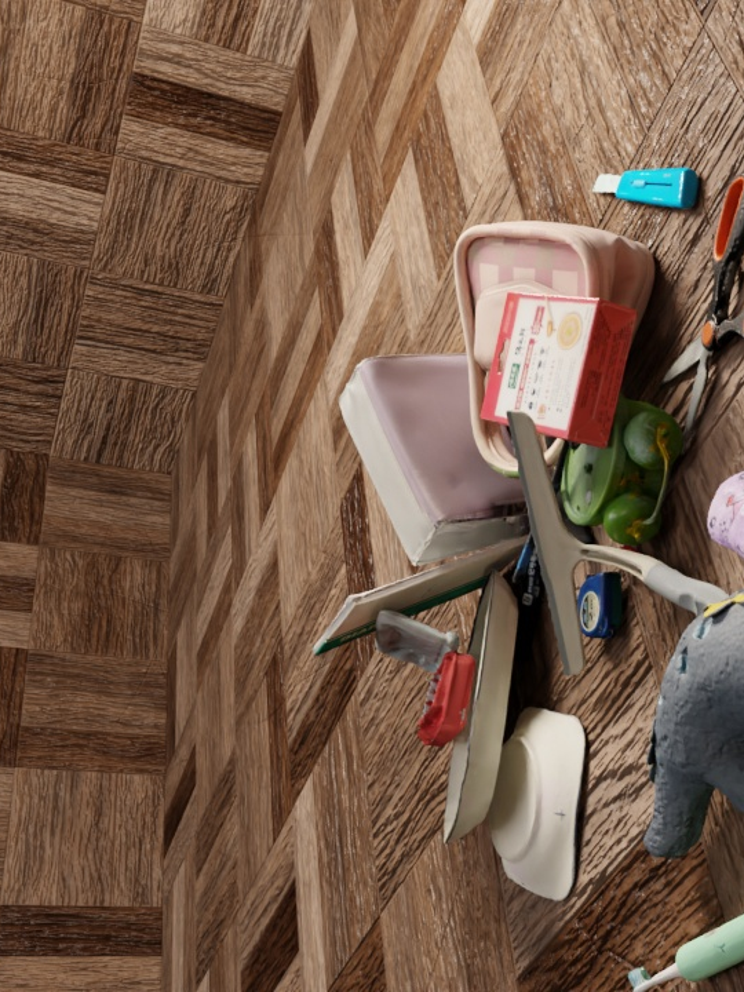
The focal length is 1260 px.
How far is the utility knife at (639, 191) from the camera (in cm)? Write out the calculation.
Edges: (594, 183), (698, 189)
Real size across the line of sight: about 9.5 cm
Size in pixels = sqrt((698 - 594)^2 + (189 - 183)^2) = 104 px
Depth = focal length * real size / size in pixels = 1260 * 9.5 / 104 = 115.1 cm
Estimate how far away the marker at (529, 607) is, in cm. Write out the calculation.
Edges: (522, 548), (531, 656)
Real size across the line of sight: about 10.5 cm
Size in pixels = sqrt((531 - 522)^2 + (656 - 548)^2) = 108 px
Depth = focal length * real size / size in pixels = 1260 * 10.5 / 108 = 122.5 cm
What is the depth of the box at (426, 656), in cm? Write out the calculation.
Edges: (385, 610), (446, 744)
Real size across the line of sight: about 14.3 cm
Size in pixels = sqrt((446 - 385)^2 + (744 - 610)^2) = 147 px
Depth = focal length * real size / size in pixels = 1260 * 14.3 / 147 = 122.6 cm
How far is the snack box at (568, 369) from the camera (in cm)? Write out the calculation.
Edges: (582, 297), (550, 437)
Real size across the line of sight: about 11.8 cm
Size in pixels = sqrt((582 - 550)^2 + (437 - 297)^2) = 144 px
Depth = focal length * real size / size in pixels = 1260 * 11.8 / 144 = 103.2 cm
